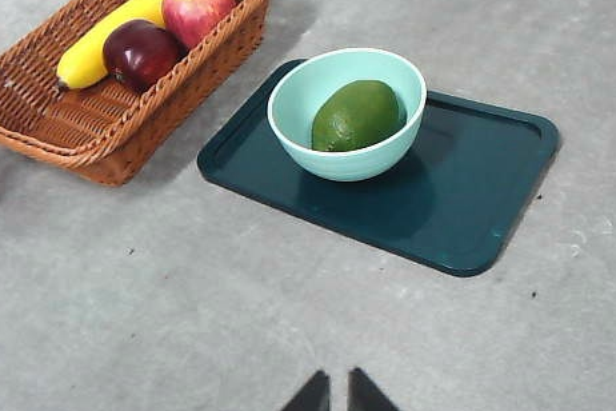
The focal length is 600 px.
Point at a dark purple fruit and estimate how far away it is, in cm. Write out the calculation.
Location: (140, 52)
Edges: (114, 77), (161, 30)
Size in pixels = √((161 − 114)² + (77 − 30)²) = 66 px
Real size ≈ 6.0 cm
Distance = focal length × real size / size in pixels = 600 × 6.0 / 66 = 54.5 cm
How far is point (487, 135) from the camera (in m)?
0.486
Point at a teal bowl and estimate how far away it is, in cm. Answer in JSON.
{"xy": [308, 86], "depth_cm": 47.3}
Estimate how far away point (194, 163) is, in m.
0.524
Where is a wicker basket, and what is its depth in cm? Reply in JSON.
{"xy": [104, 140], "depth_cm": 46.5}
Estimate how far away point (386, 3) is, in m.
0.628
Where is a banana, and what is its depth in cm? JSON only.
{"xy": [80, 67], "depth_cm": 56.2}
